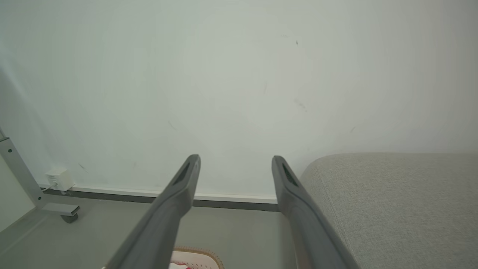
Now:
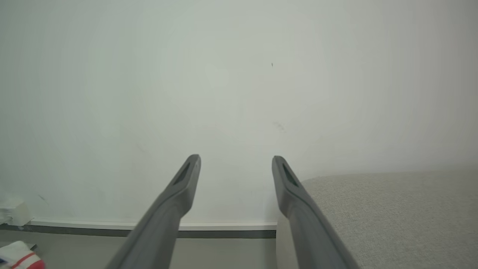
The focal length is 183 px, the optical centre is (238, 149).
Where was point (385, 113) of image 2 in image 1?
[410, 95]
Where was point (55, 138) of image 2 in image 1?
[94, 113]
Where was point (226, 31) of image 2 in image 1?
[253, 9]
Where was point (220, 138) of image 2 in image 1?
[243, 116]
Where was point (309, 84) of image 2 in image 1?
[334, 63]
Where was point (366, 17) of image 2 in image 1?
out of view
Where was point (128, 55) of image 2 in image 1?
[160, 34]
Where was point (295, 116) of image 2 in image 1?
[317, 96]
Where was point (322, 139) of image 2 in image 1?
[343, 119]
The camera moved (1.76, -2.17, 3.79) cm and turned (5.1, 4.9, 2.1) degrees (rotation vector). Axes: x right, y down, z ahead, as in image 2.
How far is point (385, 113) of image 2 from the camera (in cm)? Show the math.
Match in image 1: (410, 95)
Lens distortion: too large to triangulate
Depth by eye ≈ 49.2 cm
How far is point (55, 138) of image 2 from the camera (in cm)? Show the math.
Match in image 1: (94, 113)
Lens distortion: too large to triangulate
Depth by eye ≈ 58.6 cm
